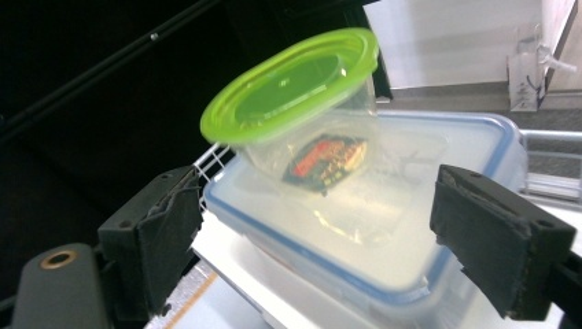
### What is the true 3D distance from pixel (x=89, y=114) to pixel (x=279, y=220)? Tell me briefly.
It comes to 108.5 cm.

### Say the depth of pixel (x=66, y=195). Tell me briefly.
Close to 102.6 cm.

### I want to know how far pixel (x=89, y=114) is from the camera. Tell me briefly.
Estimated at 100.6 cm.

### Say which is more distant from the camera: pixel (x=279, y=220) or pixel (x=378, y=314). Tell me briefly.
Pixel (x=279, y=220), it's more distant.

